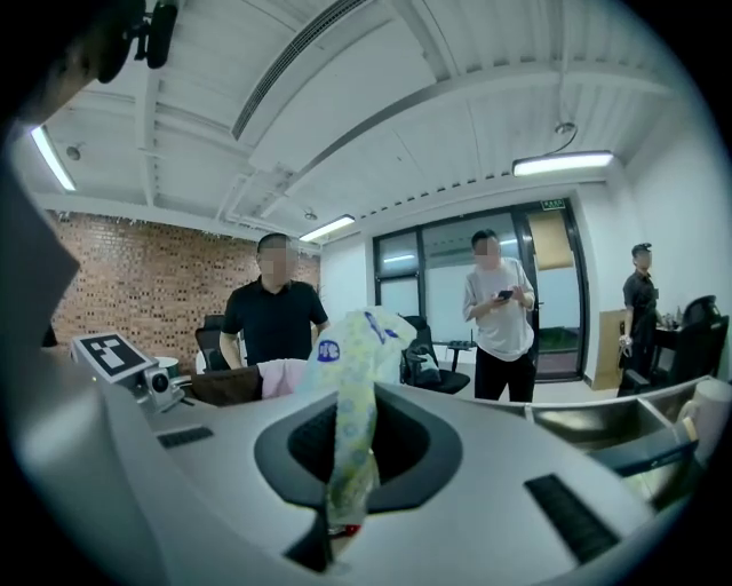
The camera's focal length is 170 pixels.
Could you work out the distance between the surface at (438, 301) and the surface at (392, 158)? 2.10 m
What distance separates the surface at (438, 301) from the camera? 2.60 m
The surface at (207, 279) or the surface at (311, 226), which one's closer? The surface at (207, 279)
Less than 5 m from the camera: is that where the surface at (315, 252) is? Yep
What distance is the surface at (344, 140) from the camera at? 1.23 m
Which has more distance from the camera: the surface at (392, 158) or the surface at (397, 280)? The surface at (397, 280)
